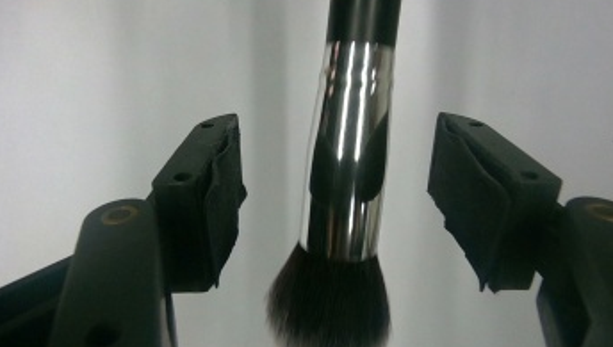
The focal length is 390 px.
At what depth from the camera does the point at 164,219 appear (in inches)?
3.03

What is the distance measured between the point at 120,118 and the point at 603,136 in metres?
0.255

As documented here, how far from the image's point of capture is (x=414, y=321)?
0.211m

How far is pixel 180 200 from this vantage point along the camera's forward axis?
7.5cm

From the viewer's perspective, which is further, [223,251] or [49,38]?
[49,38]

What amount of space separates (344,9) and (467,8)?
0.143m

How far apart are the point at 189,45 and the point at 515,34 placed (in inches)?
6.68

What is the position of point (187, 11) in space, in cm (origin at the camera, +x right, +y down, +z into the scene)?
(-6.3, -8.6, 20.2)

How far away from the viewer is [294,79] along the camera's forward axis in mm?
202

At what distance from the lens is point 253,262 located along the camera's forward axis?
21.3cm

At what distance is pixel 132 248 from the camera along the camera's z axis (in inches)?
2.56

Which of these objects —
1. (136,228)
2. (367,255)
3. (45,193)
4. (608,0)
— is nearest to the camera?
(136,228)

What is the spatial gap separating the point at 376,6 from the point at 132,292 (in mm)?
70

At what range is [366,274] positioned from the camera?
0.316 feet

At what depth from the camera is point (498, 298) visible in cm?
20.7

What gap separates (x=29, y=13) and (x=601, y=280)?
26.5 cm

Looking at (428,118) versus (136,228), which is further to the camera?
(428,118)

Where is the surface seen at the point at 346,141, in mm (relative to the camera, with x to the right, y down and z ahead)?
(10, -8, 98)

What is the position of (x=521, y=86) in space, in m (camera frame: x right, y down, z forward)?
(0.111, -0.045, 0.196)

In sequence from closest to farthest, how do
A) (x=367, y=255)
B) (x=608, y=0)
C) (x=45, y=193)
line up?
(x=367, y=255) → (x=608, y=0) → (x=45, y=193)

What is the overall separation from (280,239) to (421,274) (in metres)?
0.078

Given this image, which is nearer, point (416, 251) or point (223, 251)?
point (223, 251)

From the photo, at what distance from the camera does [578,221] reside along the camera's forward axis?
69mm
